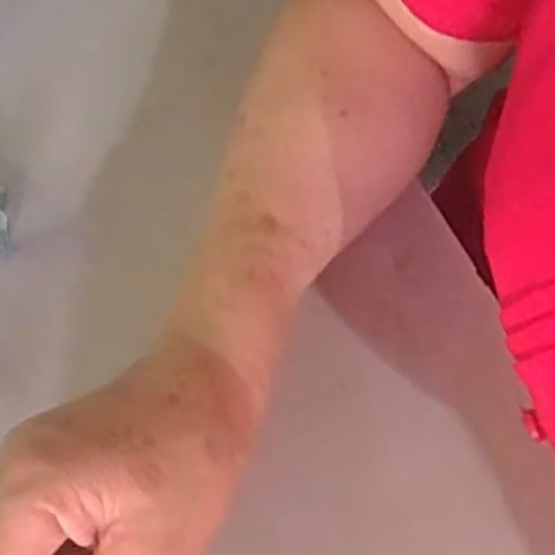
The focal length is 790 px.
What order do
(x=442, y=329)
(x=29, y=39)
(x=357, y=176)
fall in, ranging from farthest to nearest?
(x=29, y=39)
(x=442, y=329)
(x=357, y=176)

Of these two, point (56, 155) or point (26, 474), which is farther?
point (56, 155)

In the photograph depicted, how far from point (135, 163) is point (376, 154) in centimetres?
13.0

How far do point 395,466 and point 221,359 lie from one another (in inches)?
4.58

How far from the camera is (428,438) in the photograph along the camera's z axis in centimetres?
37.7

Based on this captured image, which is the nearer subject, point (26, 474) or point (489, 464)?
point (26, 474)

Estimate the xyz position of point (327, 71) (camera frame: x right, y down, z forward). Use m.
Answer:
(0.023, -0.096, 0.364)

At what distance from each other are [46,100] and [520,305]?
284 millimetres

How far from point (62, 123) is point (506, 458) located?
0.282 metres

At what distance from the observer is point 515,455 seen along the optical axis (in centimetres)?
37.5

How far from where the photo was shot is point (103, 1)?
46.5 cm

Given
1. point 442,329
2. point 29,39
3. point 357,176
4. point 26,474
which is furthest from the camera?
point 29,39

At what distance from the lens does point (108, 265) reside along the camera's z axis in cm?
39.1

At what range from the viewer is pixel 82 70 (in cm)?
44.6

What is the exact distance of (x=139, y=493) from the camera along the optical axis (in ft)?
0.886

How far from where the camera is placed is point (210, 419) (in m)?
0.286

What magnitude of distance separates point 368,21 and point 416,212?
101 millimetres

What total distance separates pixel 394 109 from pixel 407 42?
3.7 centimetres

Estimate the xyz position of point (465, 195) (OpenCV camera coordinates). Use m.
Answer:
(0.107, -0.048, 0.463)

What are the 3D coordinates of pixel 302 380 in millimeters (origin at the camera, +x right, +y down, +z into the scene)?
(11, 46, 375)

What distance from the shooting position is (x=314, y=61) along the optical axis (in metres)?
0.367

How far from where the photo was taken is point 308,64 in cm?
36.8

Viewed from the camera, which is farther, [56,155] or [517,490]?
[56,155]
